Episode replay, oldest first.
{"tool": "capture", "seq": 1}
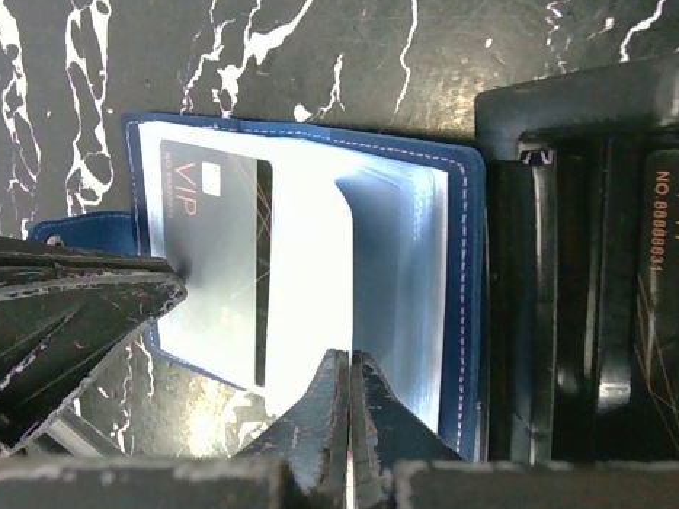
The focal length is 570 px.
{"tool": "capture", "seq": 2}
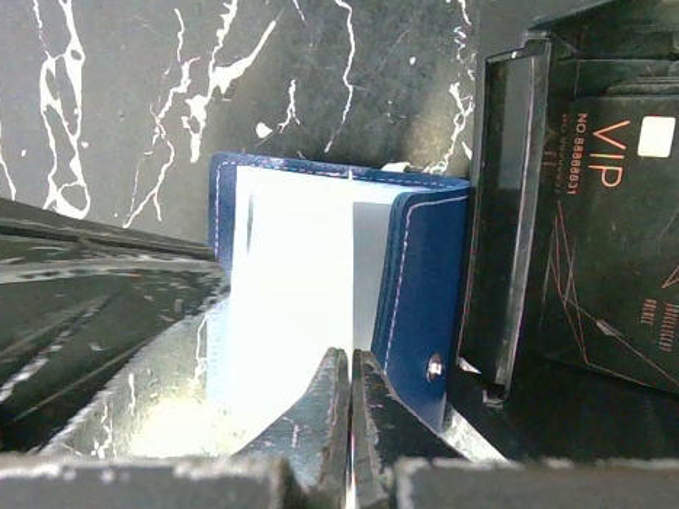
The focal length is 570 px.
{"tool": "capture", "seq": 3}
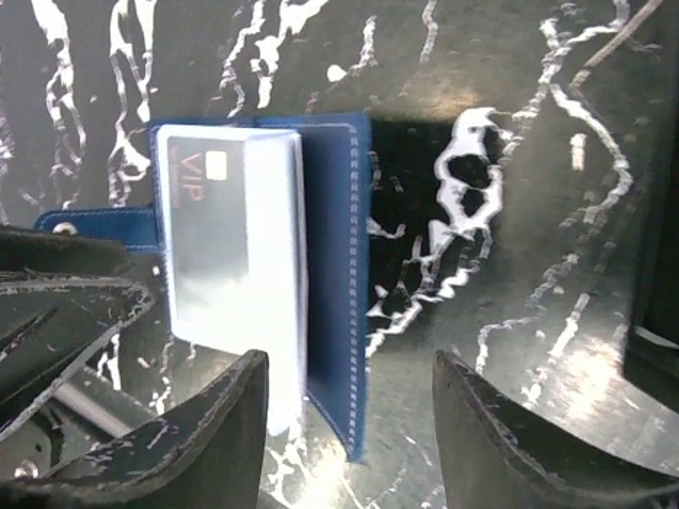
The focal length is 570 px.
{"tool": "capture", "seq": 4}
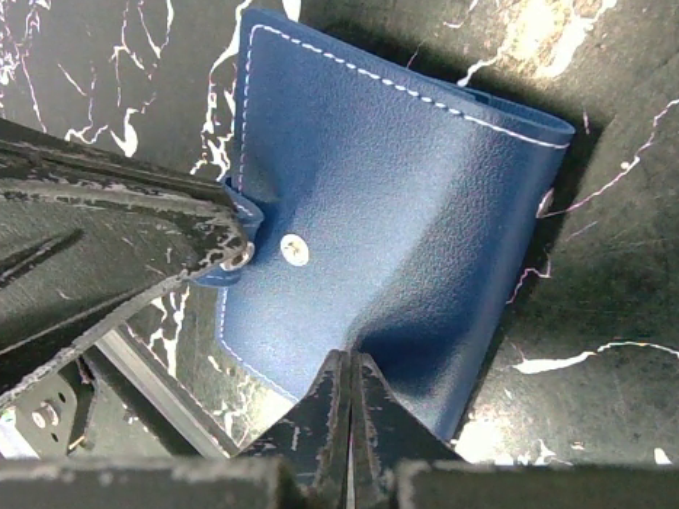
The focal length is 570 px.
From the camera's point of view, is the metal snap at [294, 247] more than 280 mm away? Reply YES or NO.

NO.

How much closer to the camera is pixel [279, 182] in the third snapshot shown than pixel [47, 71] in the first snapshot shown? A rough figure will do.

42 mm.

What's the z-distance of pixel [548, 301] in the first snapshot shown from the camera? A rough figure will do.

119 mm.

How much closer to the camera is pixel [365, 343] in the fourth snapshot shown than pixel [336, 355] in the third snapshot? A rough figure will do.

73 mm.

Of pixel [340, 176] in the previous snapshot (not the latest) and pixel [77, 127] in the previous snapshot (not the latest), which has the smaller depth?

Pixel [340, 176] in the previous snapshot (not the latest).

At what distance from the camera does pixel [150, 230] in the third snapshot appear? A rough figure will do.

273 mm.

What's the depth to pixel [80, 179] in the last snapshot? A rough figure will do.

114 mm.

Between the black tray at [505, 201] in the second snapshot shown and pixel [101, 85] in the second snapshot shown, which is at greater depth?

Pixel [101, 85] in the second snapshot shown.

